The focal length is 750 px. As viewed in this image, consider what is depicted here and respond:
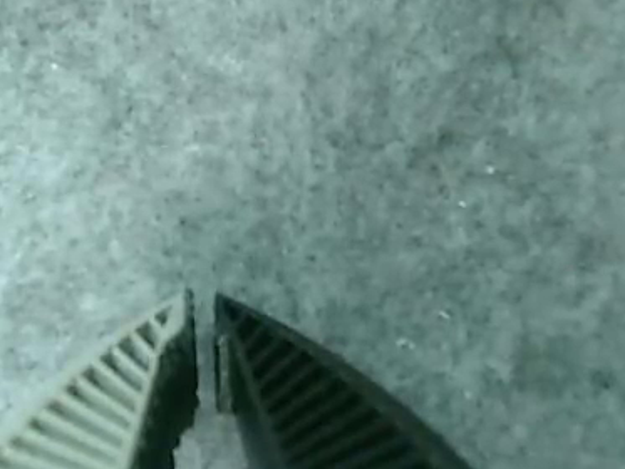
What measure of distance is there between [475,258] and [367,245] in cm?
1.8

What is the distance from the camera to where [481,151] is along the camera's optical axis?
0.129m

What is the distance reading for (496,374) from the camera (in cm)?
13.2

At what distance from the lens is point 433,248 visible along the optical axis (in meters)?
0.129

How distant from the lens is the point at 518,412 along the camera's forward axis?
0.133 metres

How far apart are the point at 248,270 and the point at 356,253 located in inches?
0.72

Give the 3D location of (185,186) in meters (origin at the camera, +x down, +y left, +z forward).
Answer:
(-0.008, 0.021, 0.124)

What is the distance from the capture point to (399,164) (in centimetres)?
12.8

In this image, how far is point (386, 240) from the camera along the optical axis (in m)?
0.129

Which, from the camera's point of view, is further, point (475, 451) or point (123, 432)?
point (475, 451)

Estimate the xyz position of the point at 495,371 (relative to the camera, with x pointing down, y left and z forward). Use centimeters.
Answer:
(2.3, -3.1, 13.2)

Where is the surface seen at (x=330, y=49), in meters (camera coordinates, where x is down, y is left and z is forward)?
(-0.031, -0.003, 0.125)

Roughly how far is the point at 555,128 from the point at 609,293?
3.0 centimetres

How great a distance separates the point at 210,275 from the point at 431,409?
44 millimetres

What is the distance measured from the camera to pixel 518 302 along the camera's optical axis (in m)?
0.132

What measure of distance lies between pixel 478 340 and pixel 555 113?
41mm

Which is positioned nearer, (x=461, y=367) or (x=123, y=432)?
(x=123, y=432)

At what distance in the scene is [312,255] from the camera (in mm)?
127

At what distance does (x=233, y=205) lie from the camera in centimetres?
12.5

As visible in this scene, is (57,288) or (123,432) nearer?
(123,432)
